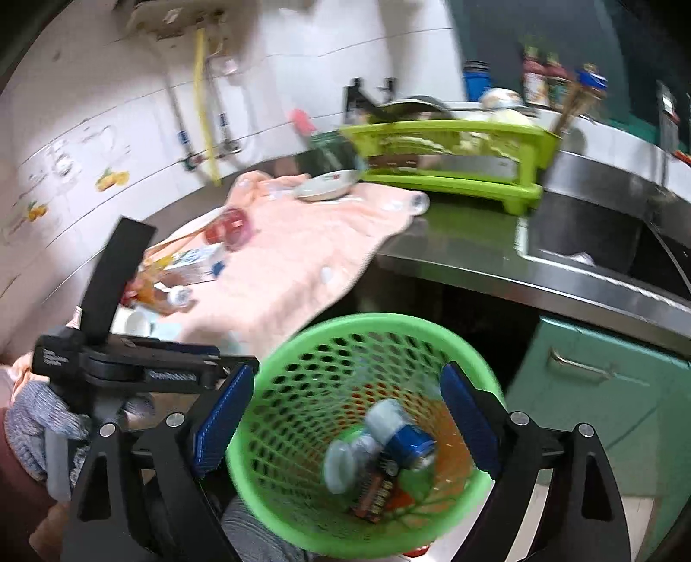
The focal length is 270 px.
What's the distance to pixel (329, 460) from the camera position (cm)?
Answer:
Roughly 36.2cm.
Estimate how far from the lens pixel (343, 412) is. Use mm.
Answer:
Its depth is about 390mm.
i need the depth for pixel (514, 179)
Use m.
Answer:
I'd say 0.373m.
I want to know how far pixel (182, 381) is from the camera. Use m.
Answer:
Estimated at 0.126m.
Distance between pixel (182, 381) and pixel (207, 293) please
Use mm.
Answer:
Around 287mm.
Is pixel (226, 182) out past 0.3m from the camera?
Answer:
Yes.
